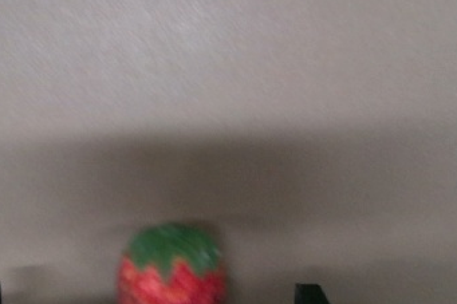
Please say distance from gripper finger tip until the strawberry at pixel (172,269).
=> 23mm, roughly.
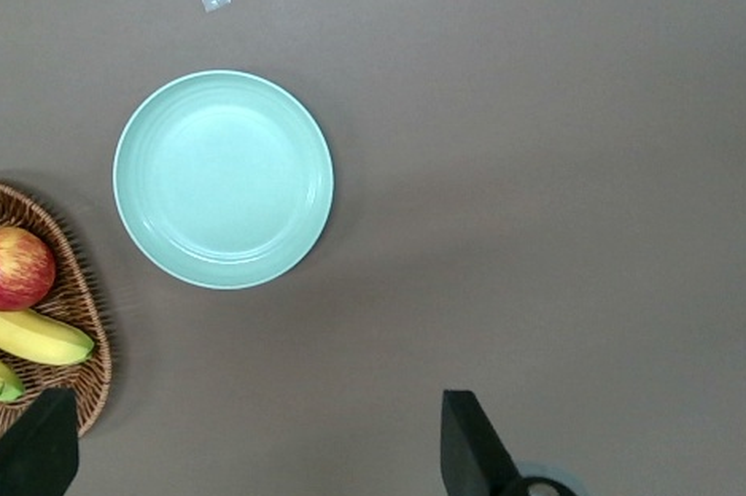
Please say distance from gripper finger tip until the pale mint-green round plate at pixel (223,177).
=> 415mm, roughly.
